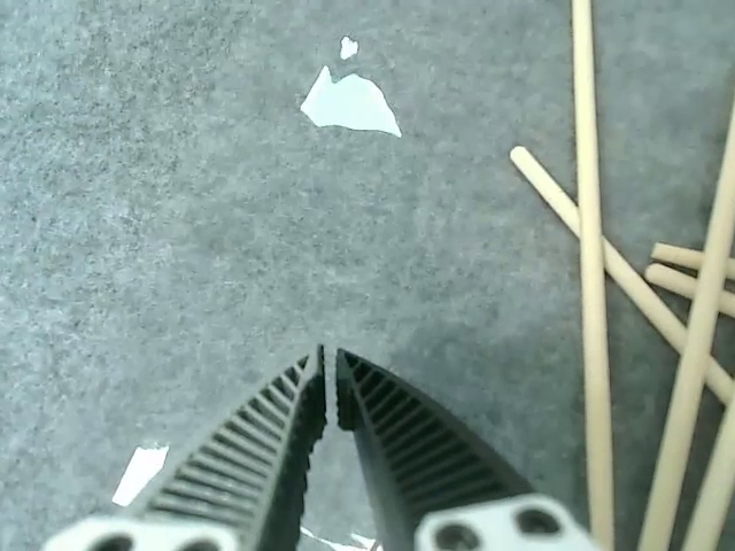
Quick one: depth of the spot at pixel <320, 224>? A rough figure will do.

16 cm

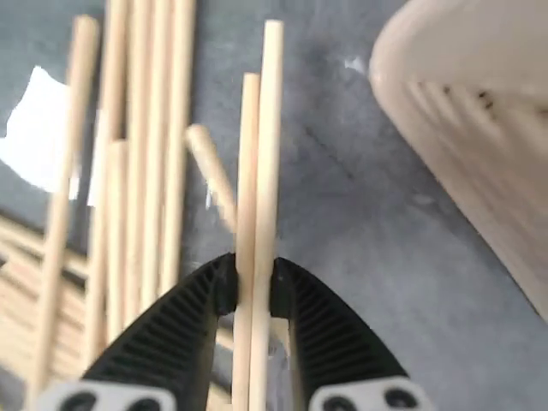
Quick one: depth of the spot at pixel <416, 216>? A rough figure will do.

14 cm

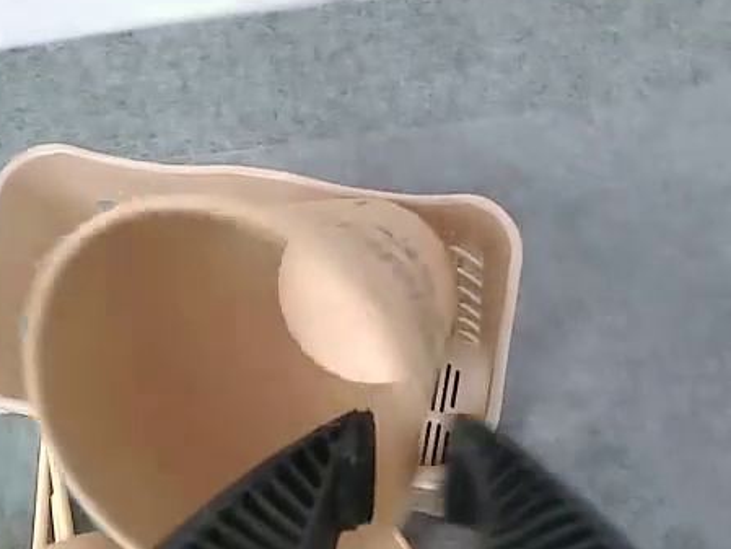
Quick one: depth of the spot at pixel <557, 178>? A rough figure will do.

38 cm

